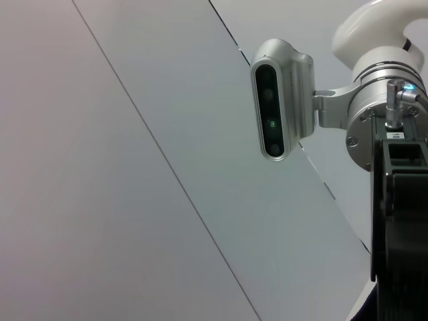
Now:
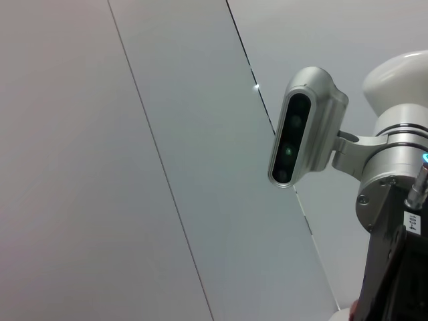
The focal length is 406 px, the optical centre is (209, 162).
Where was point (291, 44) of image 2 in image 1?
[272, 18]
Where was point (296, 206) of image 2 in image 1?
[314, 176]
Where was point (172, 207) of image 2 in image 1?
[188, 204]
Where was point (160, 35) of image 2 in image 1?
[141, 40]
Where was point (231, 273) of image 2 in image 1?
[261, 255]
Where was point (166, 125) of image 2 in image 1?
[165, 126]
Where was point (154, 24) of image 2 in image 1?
[132, 31]
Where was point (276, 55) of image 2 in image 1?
[260, 32]
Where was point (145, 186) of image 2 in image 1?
[157, 189]
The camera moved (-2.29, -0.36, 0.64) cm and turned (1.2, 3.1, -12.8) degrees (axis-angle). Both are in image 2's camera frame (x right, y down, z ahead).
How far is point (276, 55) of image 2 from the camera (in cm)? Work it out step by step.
In image 1: (260, 32)
Lens distortion: small
With the camera's turn undone = (260, 32) rotated by (-1.2, -3.1, 12.8) degrees = (264, 54)
Parallax in x = 264 − 276 = -12 px
Pixels from centre = 264 − 209 = 55 px
Depth = (focal length × move right − pixels from centre × move ahead) ÷ parallax = (406 × (-2.29) − 55 × 0.64) ÷ (-12) = (-929.74 − 35.2) ÷ (-12) = -964.94 ÷ (-12) = 80.4 cm
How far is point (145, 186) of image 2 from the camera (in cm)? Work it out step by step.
In image 1: (157, 189)
Lens distortion: small
With the camera's turn undone = (157, 189) rotated by (-1.2, -3.1, 12.8) degrees = (129, 183)
Parallax in x = 129 − 145 = -16 px
Pixels from centre = 129 − 209 = -80 px
Depth = (focal length × move right − pixels from centre × move ahead) ÷ parallax = (406 × (-2.29) − (-80) × 0.64) ÷ (-16) = (-929.74 − (-51.2)) ÷ (-16) = -878.54 ÷ (-16) = 54.9 cm
